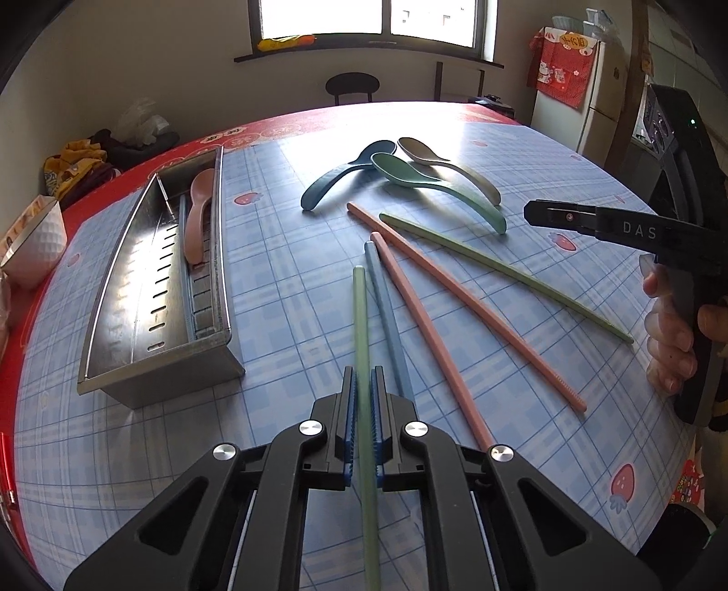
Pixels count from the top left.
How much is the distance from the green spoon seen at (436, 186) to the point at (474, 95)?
66.9 inches
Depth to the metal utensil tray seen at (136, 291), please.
6.5 inches
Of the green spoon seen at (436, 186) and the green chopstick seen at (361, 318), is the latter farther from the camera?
No
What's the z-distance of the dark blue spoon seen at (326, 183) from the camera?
8.9 inches
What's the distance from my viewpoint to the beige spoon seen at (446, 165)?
10.2 inches
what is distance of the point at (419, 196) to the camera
9.5 inches
